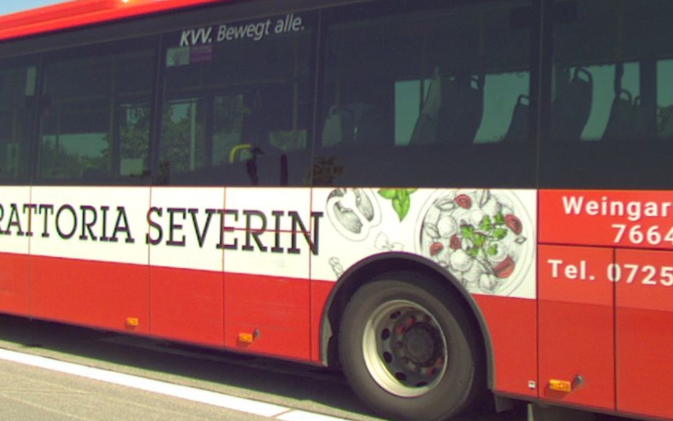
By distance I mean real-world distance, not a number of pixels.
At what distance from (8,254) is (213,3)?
3091 millimetres

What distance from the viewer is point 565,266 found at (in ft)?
16.1

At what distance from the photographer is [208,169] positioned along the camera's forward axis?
20.5 ft

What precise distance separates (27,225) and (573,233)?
4746 mm

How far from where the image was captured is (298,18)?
5852 mm

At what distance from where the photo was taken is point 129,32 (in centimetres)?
696

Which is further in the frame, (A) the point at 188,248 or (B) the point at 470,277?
(A) the point at 188,248

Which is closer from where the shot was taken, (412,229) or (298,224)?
(412,229)

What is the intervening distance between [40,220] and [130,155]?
124 cm

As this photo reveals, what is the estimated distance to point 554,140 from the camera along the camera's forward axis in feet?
16.4

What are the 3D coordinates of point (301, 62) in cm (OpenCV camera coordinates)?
(-36, -142, 841)

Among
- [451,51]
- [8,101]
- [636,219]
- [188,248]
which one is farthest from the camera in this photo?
[8,101]

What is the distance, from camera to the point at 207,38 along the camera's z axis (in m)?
6.34

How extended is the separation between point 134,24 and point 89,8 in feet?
2.38

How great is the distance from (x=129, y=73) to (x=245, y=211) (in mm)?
4303

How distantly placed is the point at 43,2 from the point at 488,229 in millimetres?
4841

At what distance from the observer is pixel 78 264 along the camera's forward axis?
7013 mm

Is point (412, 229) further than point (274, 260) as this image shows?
No

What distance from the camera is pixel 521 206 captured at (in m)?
5.01

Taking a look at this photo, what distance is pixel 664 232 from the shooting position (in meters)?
4.65

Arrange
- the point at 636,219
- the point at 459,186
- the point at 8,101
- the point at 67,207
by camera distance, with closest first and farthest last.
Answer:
the point at 636,219 < the point at 459,186 < the point at 67,207 < the point at 8,101

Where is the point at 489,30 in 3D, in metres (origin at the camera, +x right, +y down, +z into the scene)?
(1.29, -1.52, 7.54)

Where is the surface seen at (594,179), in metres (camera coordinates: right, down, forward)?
(1.37, -0.17, 4.86)
